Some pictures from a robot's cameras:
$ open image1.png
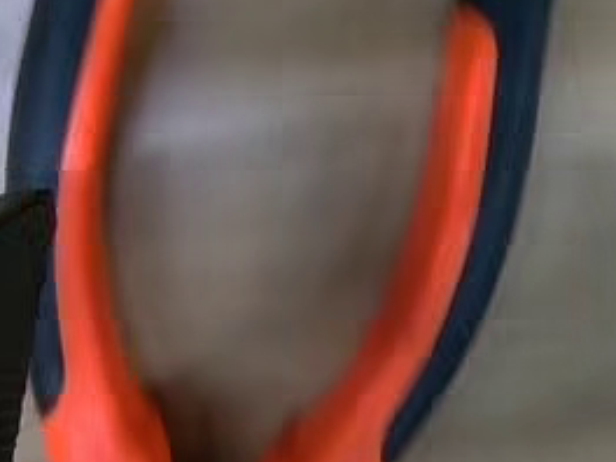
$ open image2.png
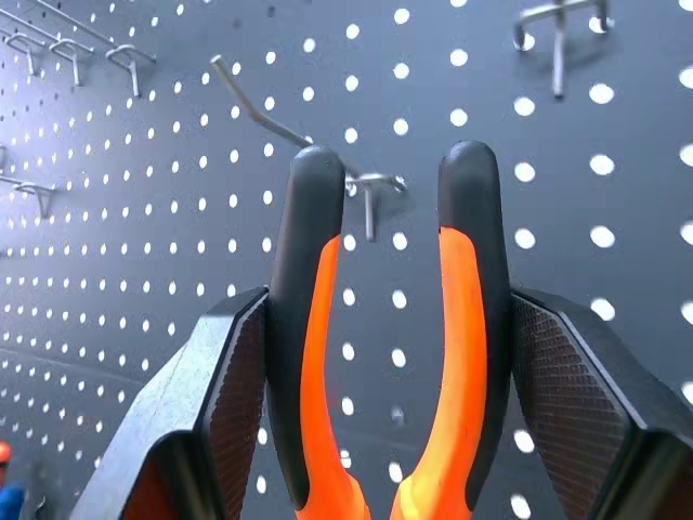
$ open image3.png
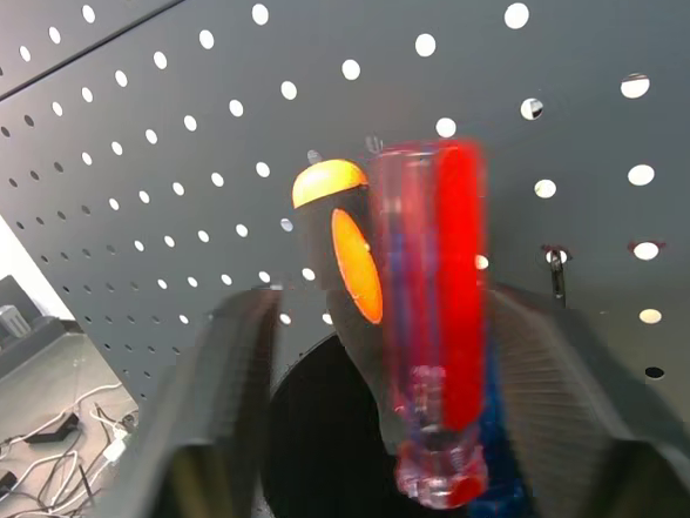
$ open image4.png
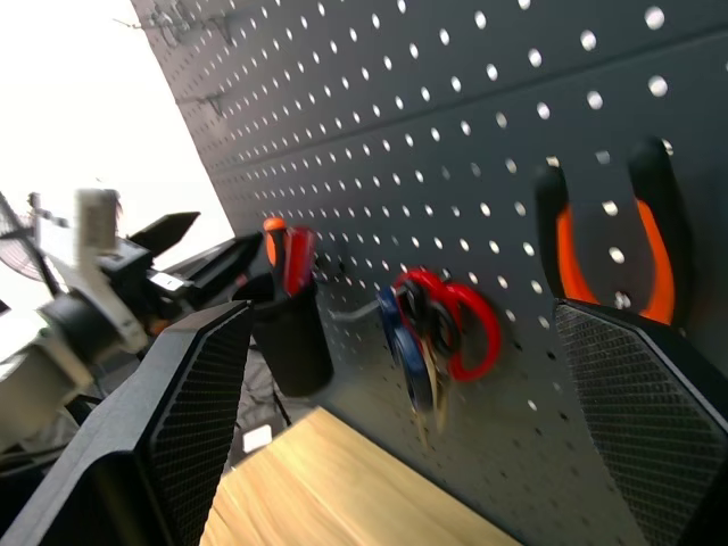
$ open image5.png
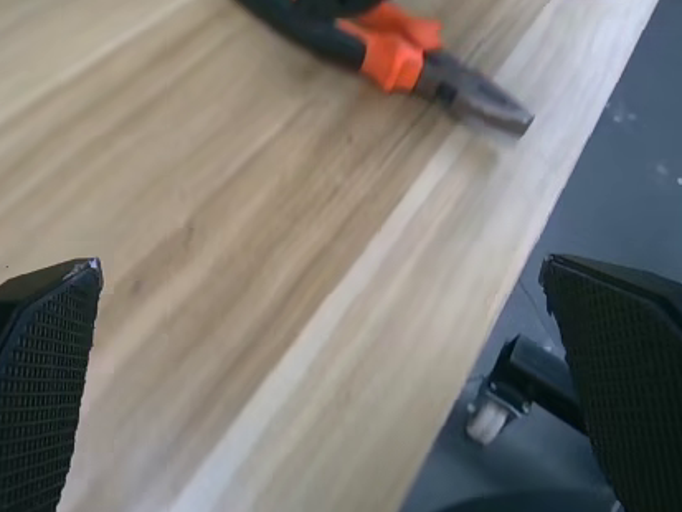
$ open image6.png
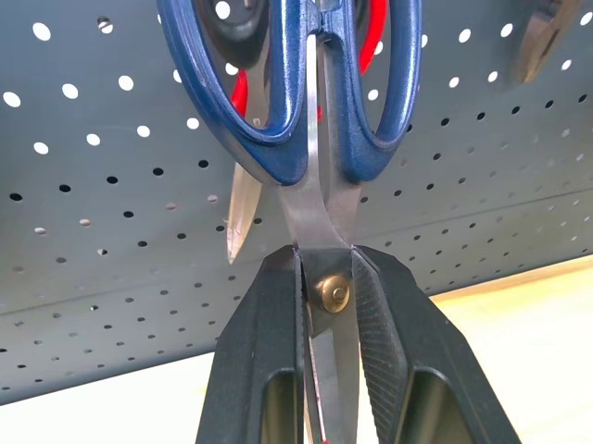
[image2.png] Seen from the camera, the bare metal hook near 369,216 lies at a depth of 17.2 centimeters.
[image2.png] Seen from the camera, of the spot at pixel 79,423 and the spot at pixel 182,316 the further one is the spot at pixel 79,423.
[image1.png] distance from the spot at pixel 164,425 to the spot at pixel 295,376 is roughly 2.2 centimeters
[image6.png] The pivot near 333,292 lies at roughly 10.1 centimeters from the camera.
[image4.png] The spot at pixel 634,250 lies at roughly 19.7 centimeters from the camera.
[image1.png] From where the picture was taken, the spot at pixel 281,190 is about 14.1 centimeters away.
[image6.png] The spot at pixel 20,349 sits 26.9 centimeters from the camera.
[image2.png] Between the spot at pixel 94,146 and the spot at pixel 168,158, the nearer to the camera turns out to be the spot at pixel 168,158.
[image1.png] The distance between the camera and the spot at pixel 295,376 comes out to 14.6 centimeters.
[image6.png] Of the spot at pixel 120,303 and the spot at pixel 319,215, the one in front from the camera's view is the spot at pixel 319,215.
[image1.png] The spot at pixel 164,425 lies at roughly 14.6 centimeters from the camera.
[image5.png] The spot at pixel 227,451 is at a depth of 19.1 centimeters.
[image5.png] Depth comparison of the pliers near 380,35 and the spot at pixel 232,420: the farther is the pliers near 380,35.
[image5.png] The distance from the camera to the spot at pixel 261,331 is 21.4 centimeters.
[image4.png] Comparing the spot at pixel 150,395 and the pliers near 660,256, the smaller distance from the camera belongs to the spot at pixel 150,395.
